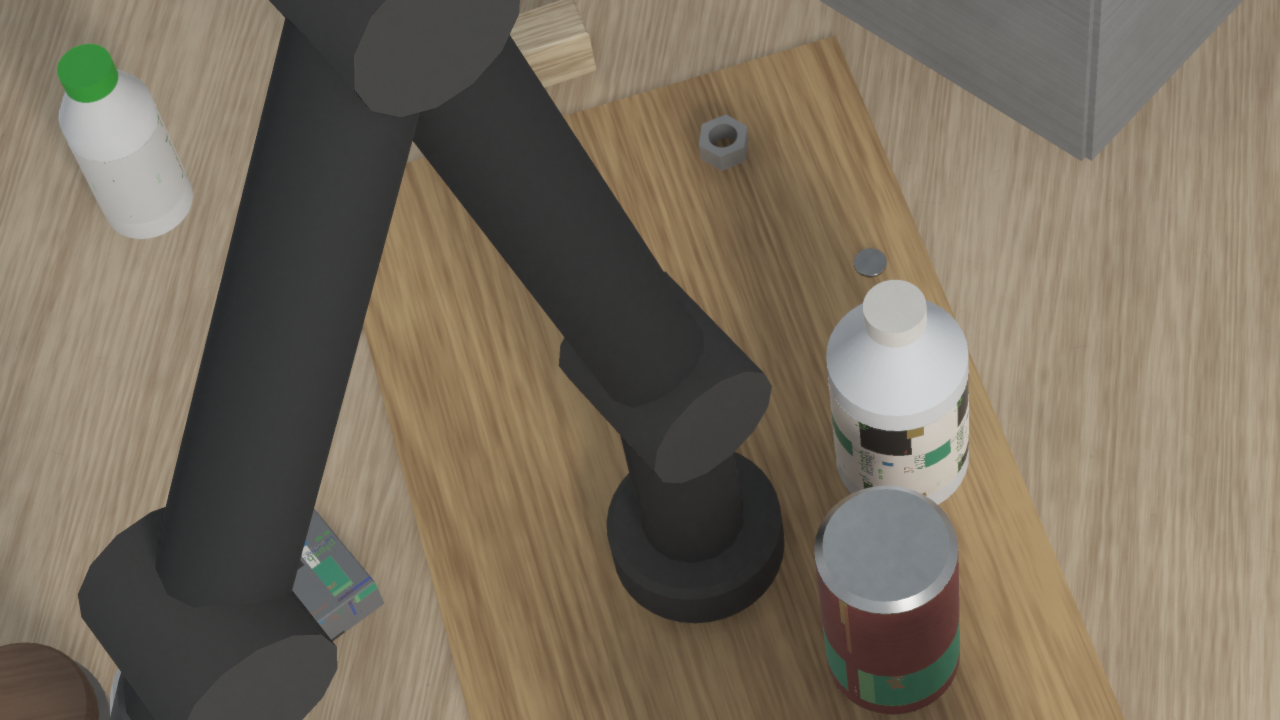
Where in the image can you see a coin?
(870, 262)

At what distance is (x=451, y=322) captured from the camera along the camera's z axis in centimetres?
142.7

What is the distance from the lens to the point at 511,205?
3.206 ft

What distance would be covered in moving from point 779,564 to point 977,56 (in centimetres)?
31.9

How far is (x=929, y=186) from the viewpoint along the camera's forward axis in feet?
4.73

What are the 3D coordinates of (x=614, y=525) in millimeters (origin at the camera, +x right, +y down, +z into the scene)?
(-13, 84, 1310)

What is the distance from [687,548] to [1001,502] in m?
0.17

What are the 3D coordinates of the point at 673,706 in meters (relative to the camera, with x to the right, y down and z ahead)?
(0.017, 0.173, 1.293)

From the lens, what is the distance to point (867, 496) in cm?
120.4

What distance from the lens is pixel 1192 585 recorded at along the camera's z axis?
1.30 metres

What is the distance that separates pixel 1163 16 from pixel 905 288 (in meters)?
0.27

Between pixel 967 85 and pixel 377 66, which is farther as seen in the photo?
pixel 967 85

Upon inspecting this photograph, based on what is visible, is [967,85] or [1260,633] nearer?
[1260,633]

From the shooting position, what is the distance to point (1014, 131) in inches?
57.26

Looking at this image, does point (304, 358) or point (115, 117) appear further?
point (115, 117)

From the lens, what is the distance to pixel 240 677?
3.035ft

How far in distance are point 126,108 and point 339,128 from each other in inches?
22.36

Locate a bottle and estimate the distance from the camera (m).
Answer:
[899,394], 1.245 m

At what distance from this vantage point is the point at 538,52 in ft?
4.85
